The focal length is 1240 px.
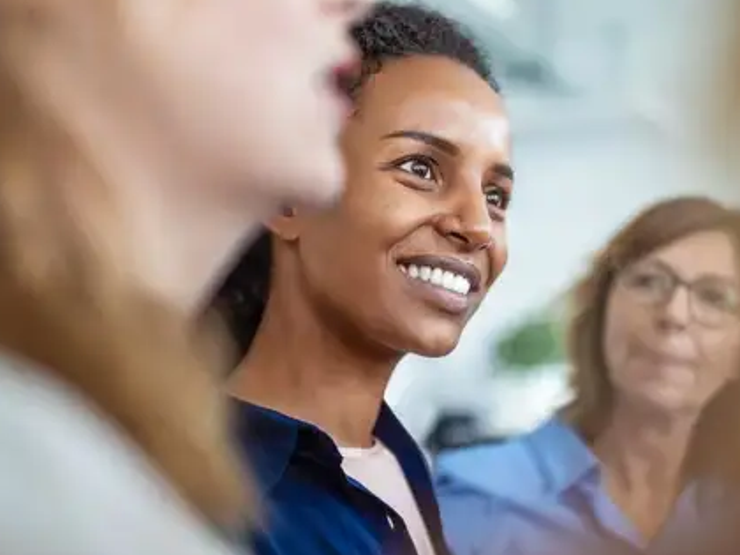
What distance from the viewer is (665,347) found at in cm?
110

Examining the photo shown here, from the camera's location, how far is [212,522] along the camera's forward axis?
854mm

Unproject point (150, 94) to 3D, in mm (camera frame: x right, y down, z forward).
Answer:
(-158, -132, 901)

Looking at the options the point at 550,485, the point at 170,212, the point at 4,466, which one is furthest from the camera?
the point at 550,485

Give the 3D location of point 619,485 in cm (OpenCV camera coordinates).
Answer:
(22, 18, 109)

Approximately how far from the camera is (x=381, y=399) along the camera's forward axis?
100 cm

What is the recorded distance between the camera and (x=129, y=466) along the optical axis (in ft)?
2.63

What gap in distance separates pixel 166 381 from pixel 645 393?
464 mm

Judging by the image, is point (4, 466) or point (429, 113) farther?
point (429, 113)

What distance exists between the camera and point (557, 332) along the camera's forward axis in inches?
42.0

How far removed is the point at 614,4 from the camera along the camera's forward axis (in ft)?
3.60

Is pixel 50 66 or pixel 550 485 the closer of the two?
pixel 50 66

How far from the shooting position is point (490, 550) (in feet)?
3.39

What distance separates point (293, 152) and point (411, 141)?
0.10 meters

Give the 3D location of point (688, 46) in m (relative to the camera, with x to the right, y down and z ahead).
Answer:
(0.29, -0.21, 1.11)

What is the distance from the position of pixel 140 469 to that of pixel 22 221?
7.0 inches

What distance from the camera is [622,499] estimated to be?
1.09 metres

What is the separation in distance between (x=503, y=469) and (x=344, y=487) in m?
0.16

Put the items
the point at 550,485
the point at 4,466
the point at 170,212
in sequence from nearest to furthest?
the point at 4,466, the point at 170,212, the point at 550,485

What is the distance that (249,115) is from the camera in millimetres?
944

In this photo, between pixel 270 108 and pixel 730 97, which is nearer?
pixel 270 108

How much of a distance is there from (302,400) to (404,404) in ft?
0.30

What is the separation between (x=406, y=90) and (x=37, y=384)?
39 centimetres
